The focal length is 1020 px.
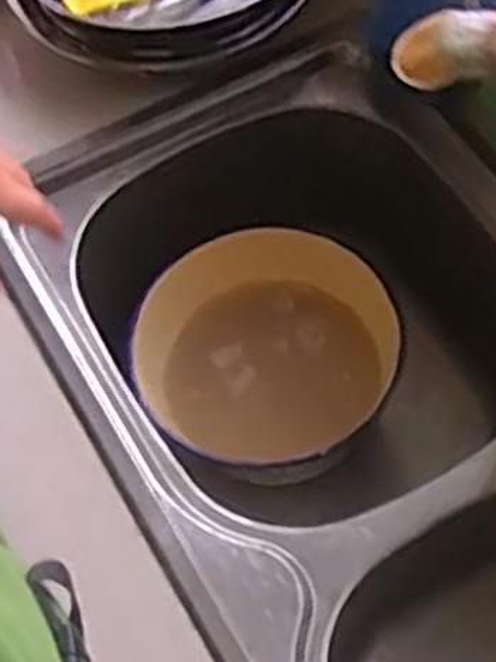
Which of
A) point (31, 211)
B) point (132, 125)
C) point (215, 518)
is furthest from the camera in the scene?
point (132, 125)

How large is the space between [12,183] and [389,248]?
1.397 feet

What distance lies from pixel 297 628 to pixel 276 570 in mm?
42

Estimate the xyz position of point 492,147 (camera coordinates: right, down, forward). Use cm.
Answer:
(20.0, -14.7, 84.0)

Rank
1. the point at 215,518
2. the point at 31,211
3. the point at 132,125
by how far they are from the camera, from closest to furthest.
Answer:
the point at 31,211 < the point at 215,518 < the point at 132,125

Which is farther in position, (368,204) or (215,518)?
(368,204)

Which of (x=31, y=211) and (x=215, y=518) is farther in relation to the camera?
(x=215, y=518)

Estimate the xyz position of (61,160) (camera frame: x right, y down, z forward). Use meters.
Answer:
(-0.149, -0.135, 0.852)

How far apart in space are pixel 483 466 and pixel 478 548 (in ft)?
0.418

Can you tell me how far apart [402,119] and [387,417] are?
0.855ft

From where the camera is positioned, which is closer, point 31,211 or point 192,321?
point 31,211

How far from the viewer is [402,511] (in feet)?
2.240

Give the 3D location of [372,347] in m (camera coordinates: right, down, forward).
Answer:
(0.109, 0.015, 0.885)

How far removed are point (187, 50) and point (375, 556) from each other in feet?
1.486

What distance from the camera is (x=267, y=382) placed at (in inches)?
35.21

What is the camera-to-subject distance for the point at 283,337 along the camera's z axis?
90.0 cm

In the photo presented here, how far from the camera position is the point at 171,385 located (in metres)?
0.897

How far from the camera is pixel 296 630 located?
63.1 centimetres

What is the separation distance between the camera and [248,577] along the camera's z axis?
65.4 cm

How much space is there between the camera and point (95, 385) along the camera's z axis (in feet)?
2.449

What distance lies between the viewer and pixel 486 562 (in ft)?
2.598

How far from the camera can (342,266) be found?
35.30 inches

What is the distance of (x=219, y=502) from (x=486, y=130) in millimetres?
379
